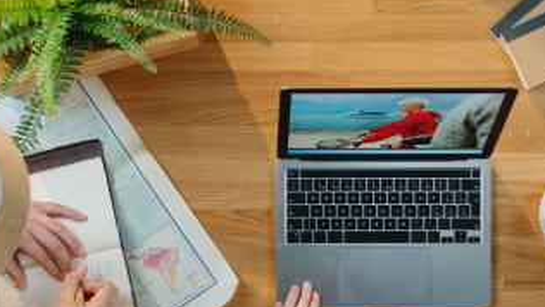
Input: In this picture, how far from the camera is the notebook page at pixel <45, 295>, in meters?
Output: 1.161 m
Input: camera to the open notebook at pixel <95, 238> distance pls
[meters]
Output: 1.168 m
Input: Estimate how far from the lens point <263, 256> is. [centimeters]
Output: 119.1 cm
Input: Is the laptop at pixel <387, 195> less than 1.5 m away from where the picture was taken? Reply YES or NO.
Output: YES
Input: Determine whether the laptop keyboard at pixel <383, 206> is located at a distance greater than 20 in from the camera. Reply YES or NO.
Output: YES
